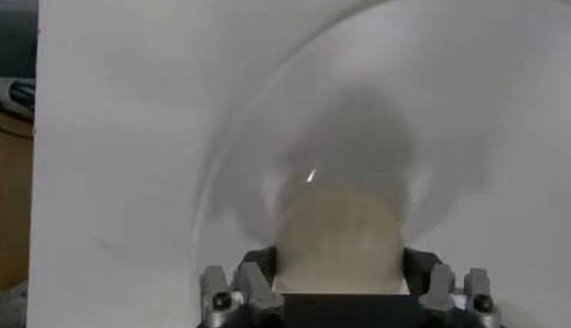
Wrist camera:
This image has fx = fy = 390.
Given the plate near [509, 121] and the spot at pixel [369, 316], return the one closer to the camera.
[A] the plate near [509, 121]
[B] the spot at pixel [369, 316]
-> B
Please tell me the depth of the spot at pixel [392, 106] as seen from the camera.
[A] 232mm
[B] 386mm
[C] 1077mm
[D] 645mm
-> A
Which is the far one, the spot at pixel [5, 65] or the spot at pixel [70, 106]?
[A] the spot at pixel [70, 106]
[B] the spot at pixel [5, 65]
-> B
What's the z-distance of the spot at pixel [142, 115] from the camera?
[A] 250mm
[B] 165mm
[C] 109mm
-> A
